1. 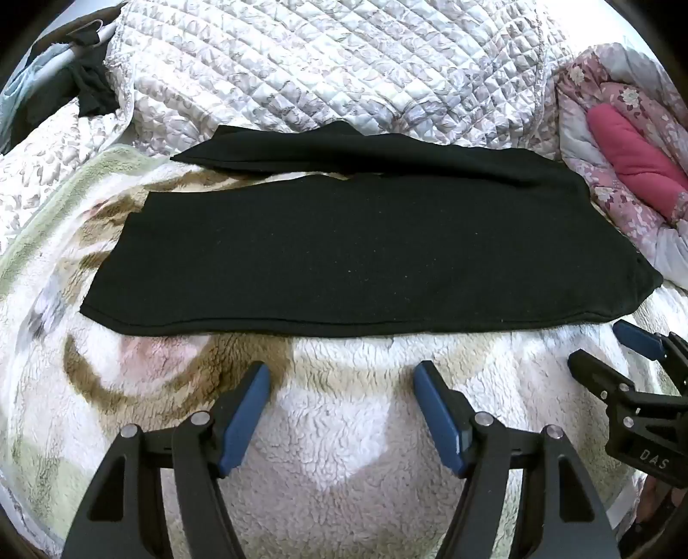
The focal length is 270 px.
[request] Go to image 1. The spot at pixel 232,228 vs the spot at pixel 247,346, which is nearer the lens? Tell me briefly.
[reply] Should be the spot at pixel 247,346.
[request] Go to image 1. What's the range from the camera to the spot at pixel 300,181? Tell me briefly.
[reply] 9.0 inches, roughly.
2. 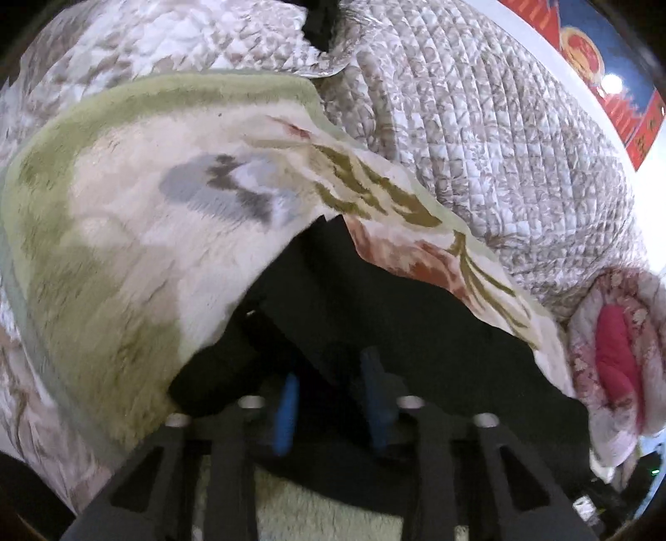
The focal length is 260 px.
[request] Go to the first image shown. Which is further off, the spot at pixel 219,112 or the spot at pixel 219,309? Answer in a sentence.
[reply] I'd go with the spot at pixel 219,112.
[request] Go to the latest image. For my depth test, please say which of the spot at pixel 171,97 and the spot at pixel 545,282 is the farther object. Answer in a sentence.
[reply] The spot at pixel 545,282 is the more distant one.
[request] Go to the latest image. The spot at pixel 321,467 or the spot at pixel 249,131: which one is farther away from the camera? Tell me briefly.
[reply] Probably the spot at pixel 249,131.
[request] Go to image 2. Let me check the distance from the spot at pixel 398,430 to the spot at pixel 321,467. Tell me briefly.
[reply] Best guess: 1.6 inches.
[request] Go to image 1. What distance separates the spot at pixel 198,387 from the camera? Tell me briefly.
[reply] About 4.2 inches.
